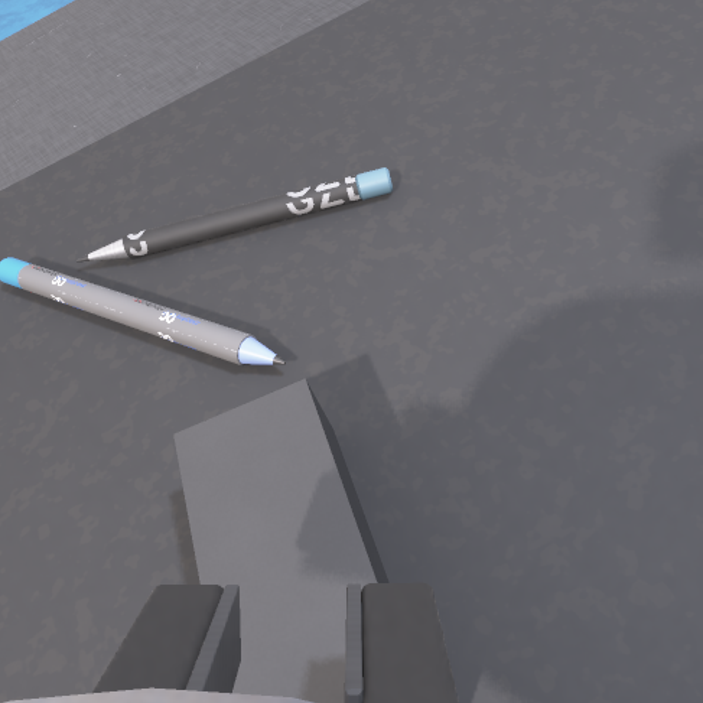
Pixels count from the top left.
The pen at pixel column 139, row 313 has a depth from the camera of 9 inches.
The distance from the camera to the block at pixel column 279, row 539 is 6 inches.
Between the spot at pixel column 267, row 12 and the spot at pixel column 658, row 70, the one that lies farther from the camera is the spot at pixel column 267, row 12.
